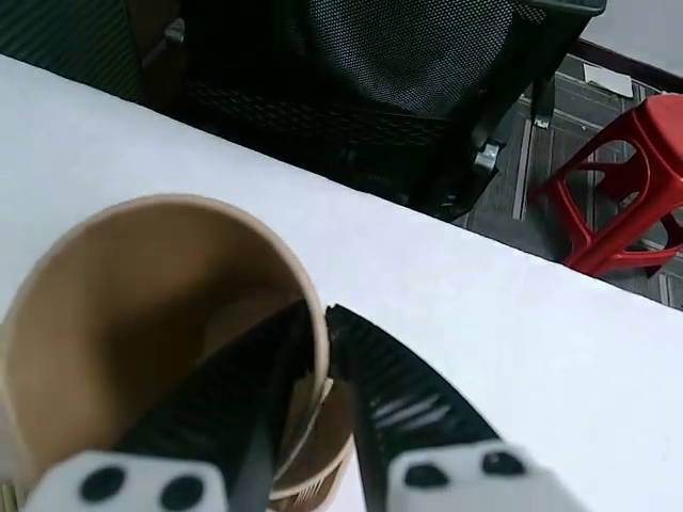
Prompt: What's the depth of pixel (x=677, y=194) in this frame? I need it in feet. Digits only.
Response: 3.7

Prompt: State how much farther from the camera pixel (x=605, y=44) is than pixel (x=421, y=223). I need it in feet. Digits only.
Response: 4.4

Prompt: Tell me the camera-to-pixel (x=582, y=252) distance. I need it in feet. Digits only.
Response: 4.4

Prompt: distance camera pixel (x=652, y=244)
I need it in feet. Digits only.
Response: 4.9

